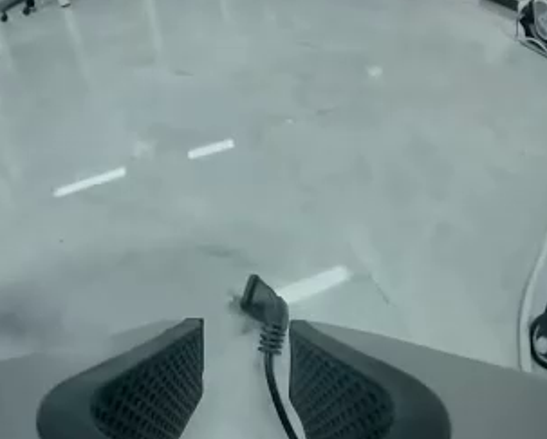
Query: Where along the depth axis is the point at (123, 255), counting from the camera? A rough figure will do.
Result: 186 mm
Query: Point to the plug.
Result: (259, 302)
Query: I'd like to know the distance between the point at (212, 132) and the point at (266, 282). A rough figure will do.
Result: 172 mm
